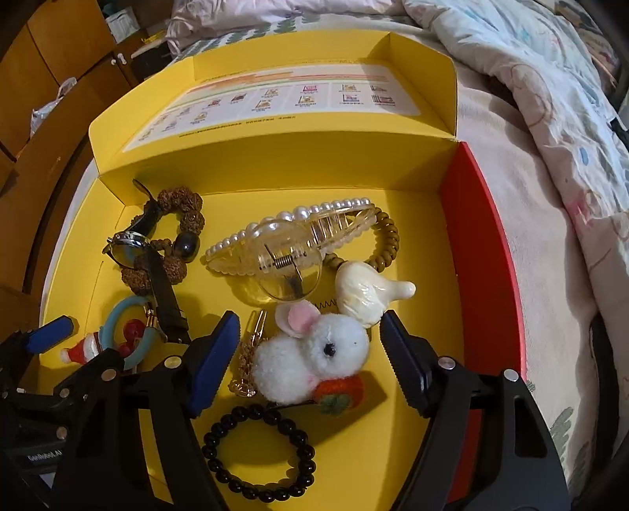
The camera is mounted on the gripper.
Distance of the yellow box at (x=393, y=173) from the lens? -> Roughly 6.3 in.
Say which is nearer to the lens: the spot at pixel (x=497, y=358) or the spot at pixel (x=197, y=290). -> The spot at pixel (x=497, y=358).
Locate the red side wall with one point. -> (x=484, y=243)
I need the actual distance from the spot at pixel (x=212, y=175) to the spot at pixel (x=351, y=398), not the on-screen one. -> Roughly 6.9 in.
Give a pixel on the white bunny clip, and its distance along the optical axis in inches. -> (x=318, y=353), 3.6 in
